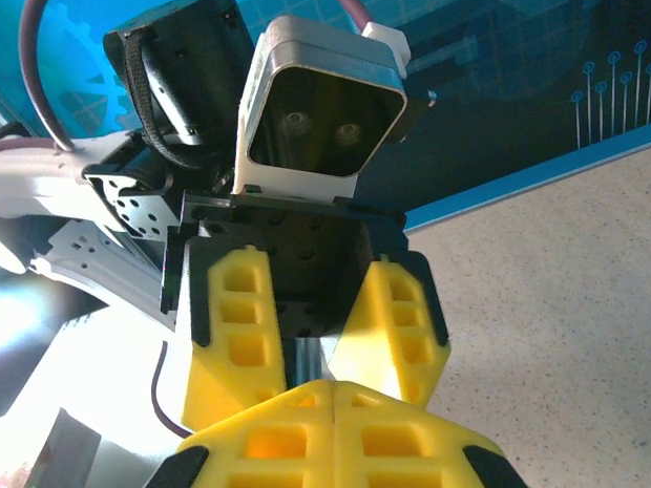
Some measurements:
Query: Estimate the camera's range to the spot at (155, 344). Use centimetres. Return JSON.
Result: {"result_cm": 75.0}
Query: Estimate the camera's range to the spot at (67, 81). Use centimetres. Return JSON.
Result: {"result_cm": 60.5}
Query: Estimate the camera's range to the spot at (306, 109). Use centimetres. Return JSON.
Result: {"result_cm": 12.8}
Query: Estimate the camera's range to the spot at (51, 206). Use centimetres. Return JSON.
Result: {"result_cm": 32.8}
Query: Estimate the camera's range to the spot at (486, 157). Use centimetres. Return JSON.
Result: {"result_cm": 71.7}
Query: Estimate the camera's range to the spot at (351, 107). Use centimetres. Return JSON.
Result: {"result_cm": 12.9}
